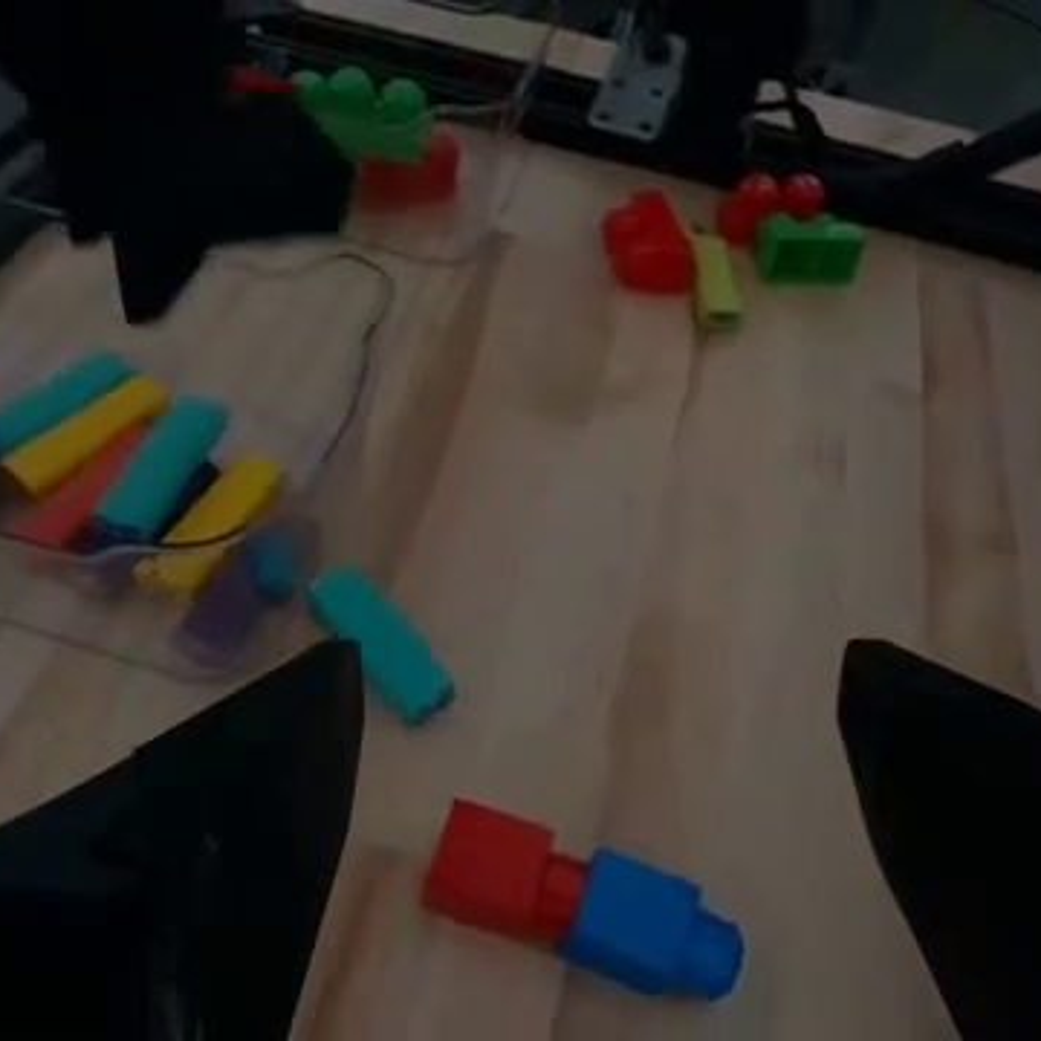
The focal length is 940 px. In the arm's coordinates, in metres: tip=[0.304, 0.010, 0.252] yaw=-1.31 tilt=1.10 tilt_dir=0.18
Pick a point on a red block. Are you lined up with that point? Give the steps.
Red block: pixel (507, 883)
Where the gripper would land if lowered vertically: below the picture
Gap right in the picture ≈ 0.013 m
Gap up in the picture ≈ 0.065 m
Picture right, in the arm's axes = (cos(yaw), sin(yaw)) = (cos(-1.31), sin(-1.31)) = (0.258, -0.966)
Picture up, in the arm's axes = (-sin(yaw), cos(yaw)) = (0.966, 0.258)
Move = gap right * picture right + gap up * picture up = 0.013 * (0.258, -0.966) + 0.065 * (0.966, 0.258) = (0.066, 0.004) m
Target = tip + move = (0.304, 0.010) + (0.066, 0.004) = (0.370, 0.014) m
Distance to move = sqrt(0.066^2 + 0.004^2) = 0.066 m
Lined up (within 0.02 m)? 0.066 >= 0.02, so no
